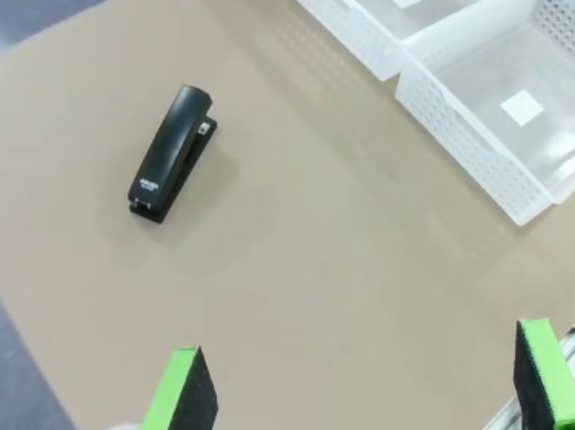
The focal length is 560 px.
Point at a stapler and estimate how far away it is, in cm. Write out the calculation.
Location: (172, 152)
Endpoints: (141, 215), (205, 92)
Size in the image = sqrt((205 - 141)^2 + (215 - 92)^2) = 139 px
True size ≈ 12.1 cm
Distance from the camera = focal length * true size / size in the image = 560 * 12.1 / 139 = 48.7 cm
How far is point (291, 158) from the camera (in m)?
0.53
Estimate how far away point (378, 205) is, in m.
0.52
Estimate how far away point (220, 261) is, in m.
0.47
